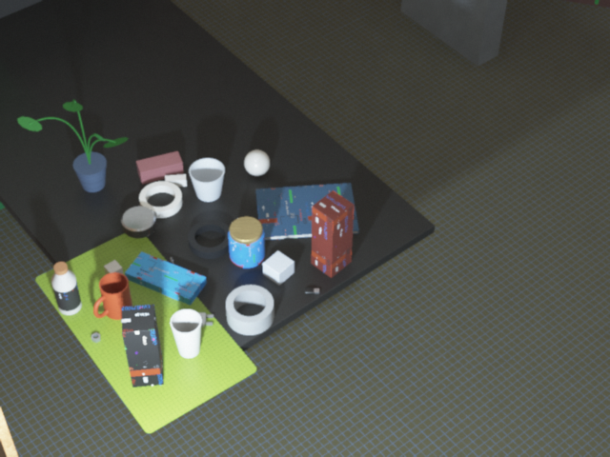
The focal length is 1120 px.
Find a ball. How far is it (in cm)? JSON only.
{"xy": [256, 163], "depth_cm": 286.7}
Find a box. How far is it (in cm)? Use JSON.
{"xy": [332, 233], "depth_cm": 256.7}
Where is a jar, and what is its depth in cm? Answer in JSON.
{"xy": [246, 242], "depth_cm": 263.2}
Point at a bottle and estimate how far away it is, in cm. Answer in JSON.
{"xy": [66, 289], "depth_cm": 253.8}
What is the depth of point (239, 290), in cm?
259.6
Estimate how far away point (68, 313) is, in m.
2.60
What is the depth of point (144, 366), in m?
2.42
